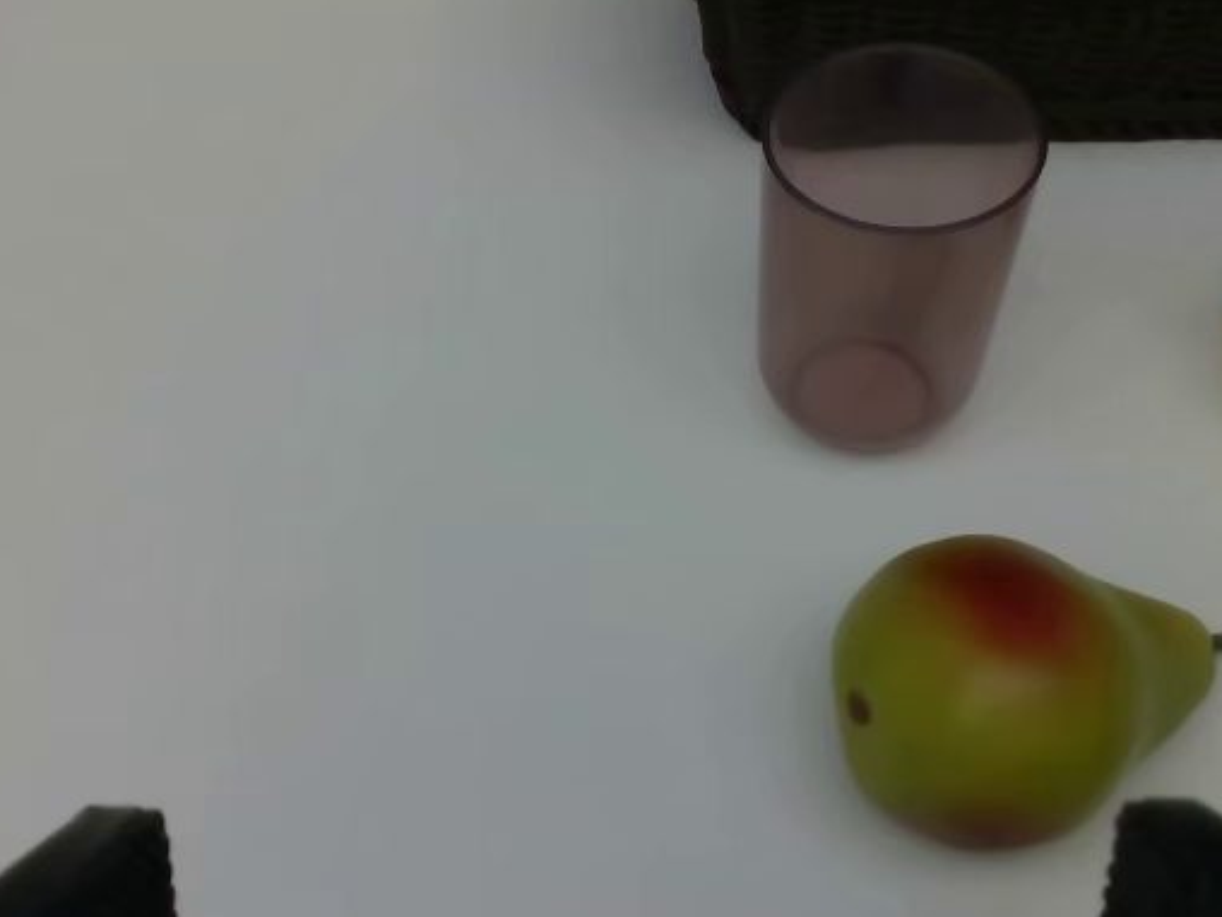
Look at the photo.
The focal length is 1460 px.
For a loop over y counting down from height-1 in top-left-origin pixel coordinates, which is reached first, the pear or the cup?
The pear

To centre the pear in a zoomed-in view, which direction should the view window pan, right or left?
Right

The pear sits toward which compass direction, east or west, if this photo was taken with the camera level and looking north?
East

